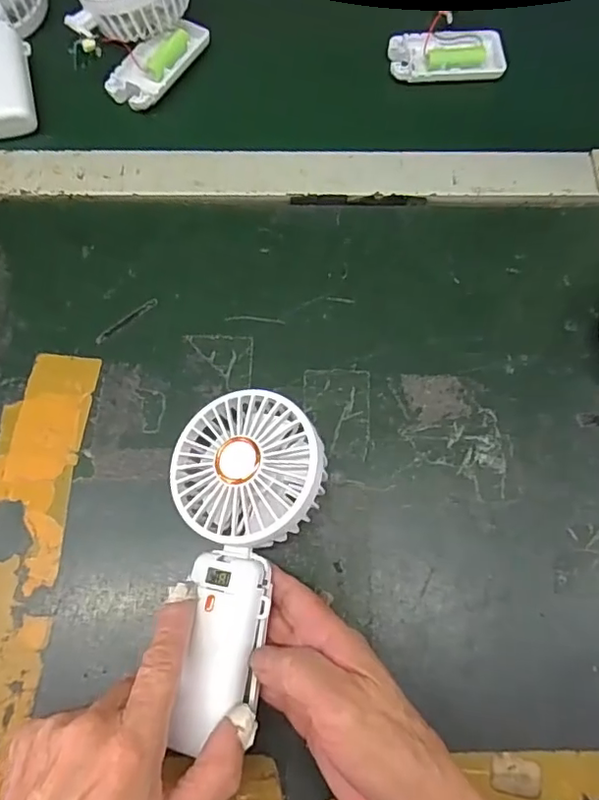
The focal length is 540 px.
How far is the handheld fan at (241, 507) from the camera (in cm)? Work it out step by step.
Edges: (205, 405), (200, 751)
Real size: about 18.7 cm
Size in pixels = sqrt((205 - 200)^2 + (751 - 405)^2) = 346 px
Distance from the camera = focal length * real size / size in pixels = 540 * 18.7 / 346 = 29.2 cm
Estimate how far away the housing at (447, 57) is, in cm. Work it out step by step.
Edges: (388, 59), (505, 54)
Real size: about 10.0 cm
Size in pixels = sqrt((505 - 388)^2 + (59 - 54)^2) = 117 px
Distance from the camera = focal length * real size / size in pixels = 540 * 10.0 / 117 = 46.2 cm
